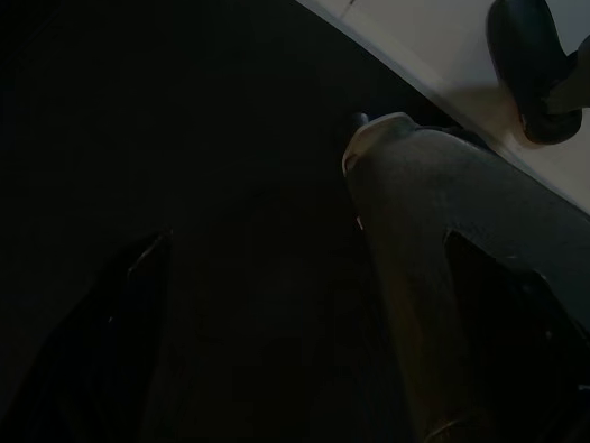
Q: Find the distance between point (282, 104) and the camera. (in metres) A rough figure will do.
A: 0.56
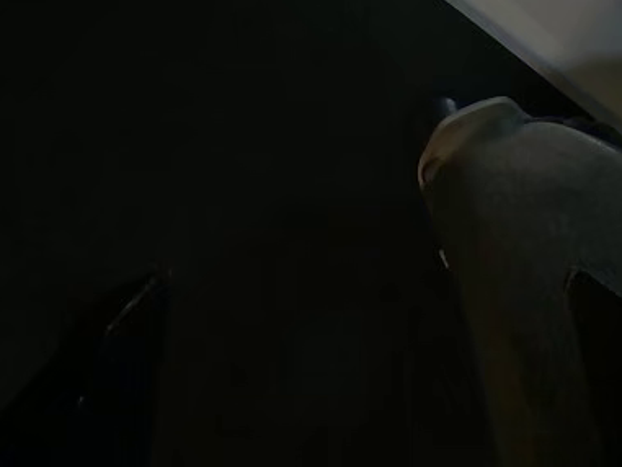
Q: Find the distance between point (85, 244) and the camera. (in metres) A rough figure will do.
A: 0.61
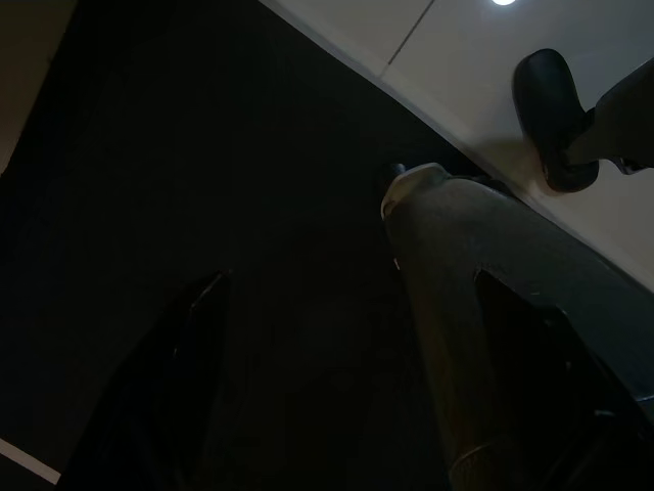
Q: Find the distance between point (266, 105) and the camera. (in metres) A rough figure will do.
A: 0.55
